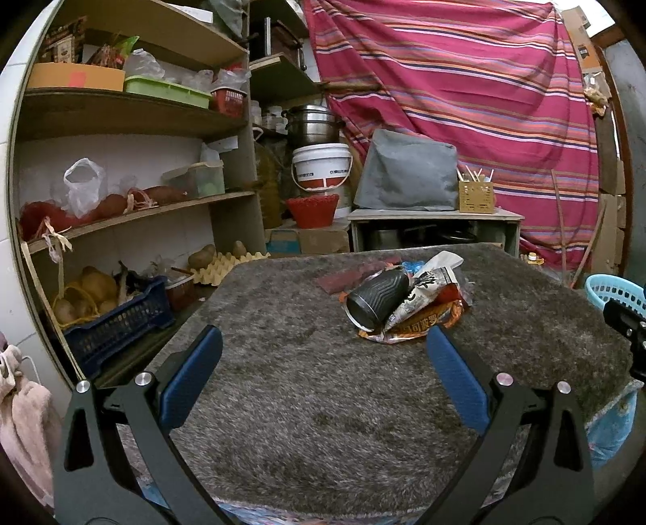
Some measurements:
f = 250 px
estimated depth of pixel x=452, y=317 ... 293 mm
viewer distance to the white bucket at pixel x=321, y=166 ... 1136 mm
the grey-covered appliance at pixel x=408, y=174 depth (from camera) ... 990 mm
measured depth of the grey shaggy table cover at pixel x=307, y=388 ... 238 mm
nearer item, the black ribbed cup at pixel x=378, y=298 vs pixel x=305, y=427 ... Pixel x=305, y=427
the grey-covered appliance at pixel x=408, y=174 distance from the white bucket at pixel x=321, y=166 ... 409 mm
